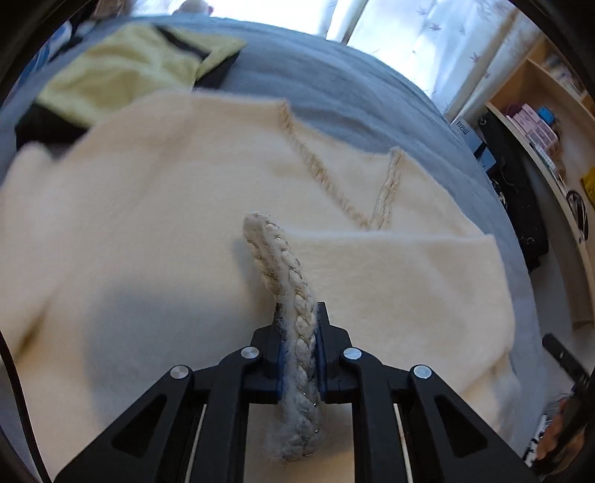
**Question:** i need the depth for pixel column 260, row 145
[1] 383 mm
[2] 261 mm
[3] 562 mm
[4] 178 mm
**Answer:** [4]

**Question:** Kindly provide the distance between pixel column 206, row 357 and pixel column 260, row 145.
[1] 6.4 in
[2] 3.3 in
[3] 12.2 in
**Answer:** [1]

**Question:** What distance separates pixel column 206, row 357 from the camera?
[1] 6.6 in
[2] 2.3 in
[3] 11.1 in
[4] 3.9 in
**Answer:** [4]

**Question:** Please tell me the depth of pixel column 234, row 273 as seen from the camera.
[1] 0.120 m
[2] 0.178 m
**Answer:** [1]

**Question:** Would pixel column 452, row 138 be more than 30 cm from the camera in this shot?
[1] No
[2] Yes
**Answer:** [2]

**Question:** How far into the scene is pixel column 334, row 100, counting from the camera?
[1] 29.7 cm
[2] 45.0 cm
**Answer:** [1]

